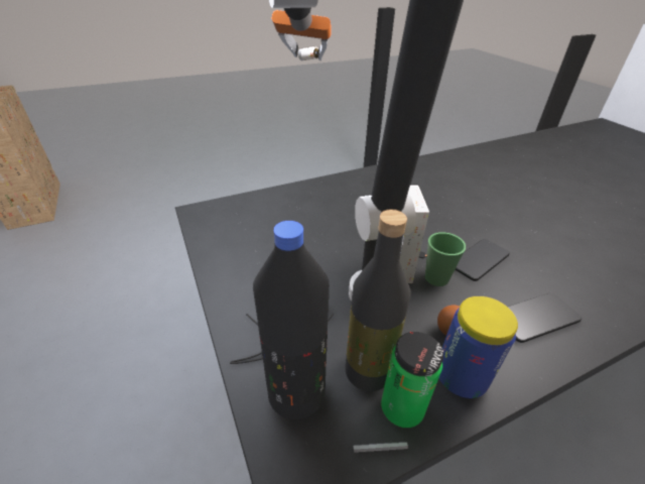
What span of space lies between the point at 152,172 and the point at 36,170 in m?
0.645

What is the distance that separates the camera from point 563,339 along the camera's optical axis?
0.660m

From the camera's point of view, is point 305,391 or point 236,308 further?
point 236,308

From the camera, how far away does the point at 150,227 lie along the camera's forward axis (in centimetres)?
202.1

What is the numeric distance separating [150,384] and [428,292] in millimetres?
1065

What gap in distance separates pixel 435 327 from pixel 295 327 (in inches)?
14.18

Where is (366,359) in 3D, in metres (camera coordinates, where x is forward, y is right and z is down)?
(0.527, 0.062, 0.166)

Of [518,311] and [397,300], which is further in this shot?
[518,311]

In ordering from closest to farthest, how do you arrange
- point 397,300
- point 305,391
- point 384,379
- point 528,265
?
1. point 397,300
2. point 305,391
3. point 384,379
4. point 528,265

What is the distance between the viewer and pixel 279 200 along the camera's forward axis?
1003mm

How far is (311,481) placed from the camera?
47.8 centimetres

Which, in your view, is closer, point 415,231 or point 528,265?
point 415,231

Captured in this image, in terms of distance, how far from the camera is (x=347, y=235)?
0.886 m

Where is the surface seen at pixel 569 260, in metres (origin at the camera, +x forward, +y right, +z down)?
(0.828, 0.550, 0.041)

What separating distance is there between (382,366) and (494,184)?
0.778 m

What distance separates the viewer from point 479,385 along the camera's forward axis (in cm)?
54.2

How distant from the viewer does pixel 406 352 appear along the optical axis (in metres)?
0.463

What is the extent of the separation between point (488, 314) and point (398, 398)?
0.552ft

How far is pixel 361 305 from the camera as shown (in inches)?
18.58

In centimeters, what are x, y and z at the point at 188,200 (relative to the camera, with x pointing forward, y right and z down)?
(224.1, -80.4, -25.2)

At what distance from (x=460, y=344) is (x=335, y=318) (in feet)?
0.790

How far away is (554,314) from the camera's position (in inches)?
27.34

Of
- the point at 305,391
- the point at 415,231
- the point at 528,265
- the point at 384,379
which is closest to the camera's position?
the point at 305,391
